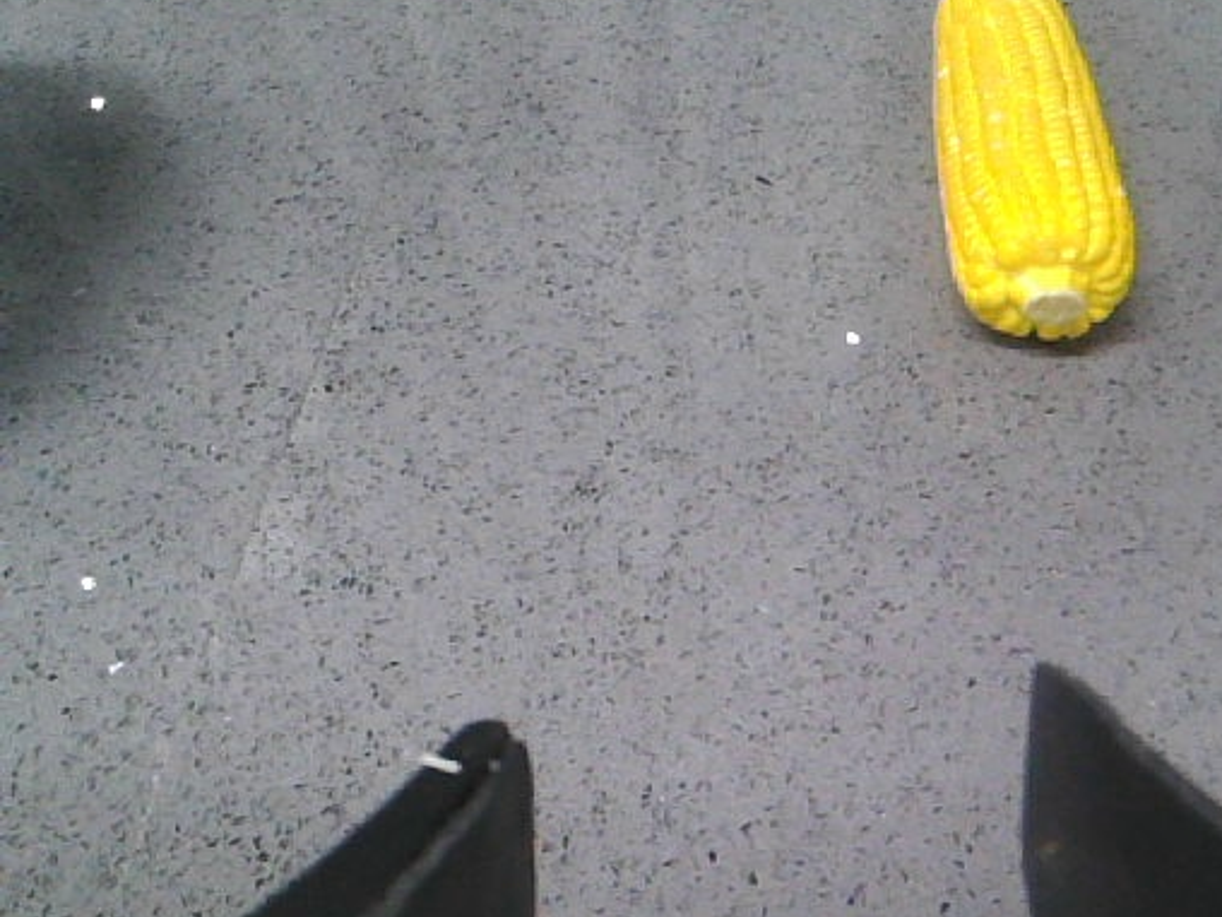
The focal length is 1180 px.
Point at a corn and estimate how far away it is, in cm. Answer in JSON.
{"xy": [1035, 200], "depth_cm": 32.5}
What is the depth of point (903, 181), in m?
0.39
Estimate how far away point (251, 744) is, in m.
0.28
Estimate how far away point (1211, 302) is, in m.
0.36
